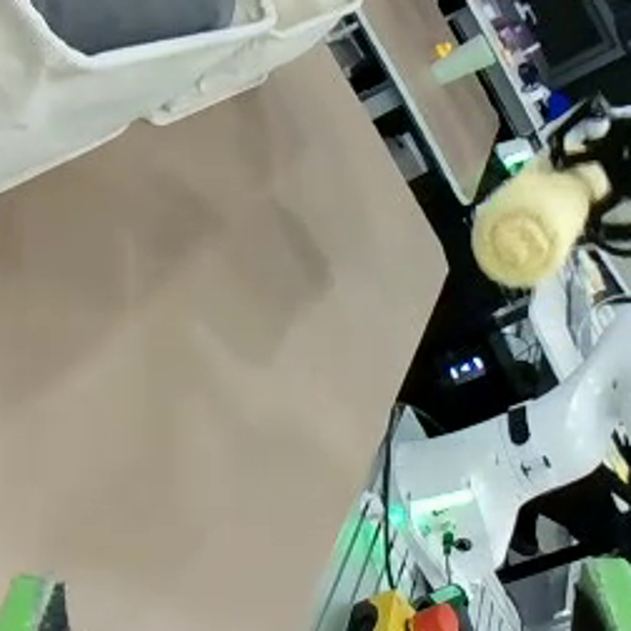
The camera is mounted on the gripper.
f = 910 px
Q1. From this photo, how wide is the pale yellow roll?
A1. 7 cm

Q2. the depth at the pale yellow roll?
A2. 69 cm

